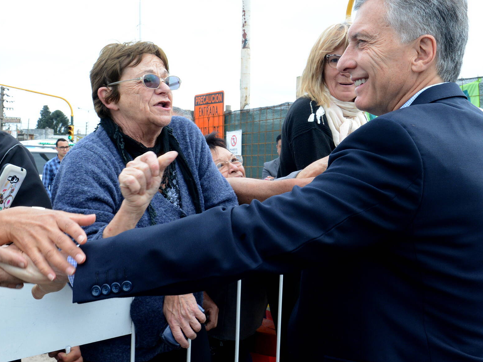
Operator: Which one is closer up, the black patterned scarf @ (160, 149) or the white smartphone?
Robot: The white smartphone.
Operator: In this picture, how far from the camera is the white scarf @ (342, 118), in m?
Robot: 1.57 meters.
